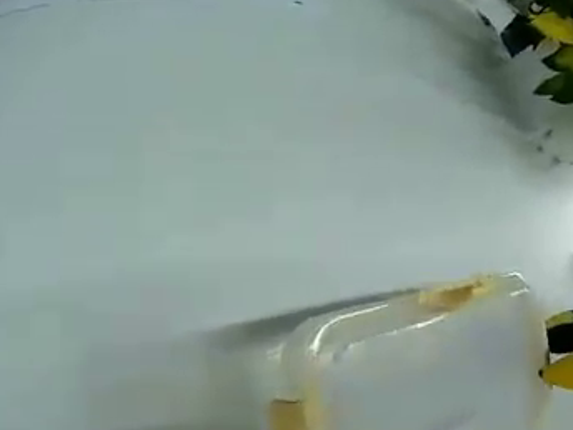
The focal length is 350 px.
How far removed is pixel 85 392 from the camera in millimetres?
128

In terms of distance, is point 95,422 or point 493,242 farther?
point 493,242

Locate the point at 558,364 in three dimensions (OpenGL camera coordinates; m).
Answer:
(0.157, -0.079, -0.145)

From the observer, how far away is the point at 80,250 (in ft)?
0.49

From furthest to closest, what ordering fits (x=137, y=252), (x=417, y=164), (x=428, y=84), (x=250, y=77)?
(x=428, y=84) → (x=417, y=164) → (x=250, y=77) → (x=137, y=252)

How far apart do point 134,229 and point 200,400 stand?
90 millimetres

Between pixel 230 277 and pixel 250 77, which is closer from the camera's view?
pixel 230 277

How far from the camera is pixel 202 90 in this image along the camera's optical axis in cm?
21.1

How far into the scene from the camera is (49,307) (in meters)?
0.14

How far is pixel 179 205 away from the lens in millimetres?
180

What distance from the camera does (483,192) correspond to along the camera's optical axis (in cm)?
31.8

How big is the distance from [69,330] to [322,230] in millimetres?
152

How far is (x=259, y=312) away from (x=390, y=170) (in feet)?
0.49

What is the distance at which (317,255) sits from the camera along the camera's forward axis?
0.21 meters

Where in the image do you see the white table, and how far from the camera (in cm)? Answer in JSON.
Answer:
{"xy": [154, 185], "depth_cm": 17.8}

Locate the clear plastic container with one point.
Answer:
[428, 369]

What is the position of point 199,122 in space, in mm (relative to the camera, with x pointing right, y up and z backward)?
(-53, 57, -202)

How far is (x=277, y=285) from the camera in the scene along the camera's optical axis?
0.19 m
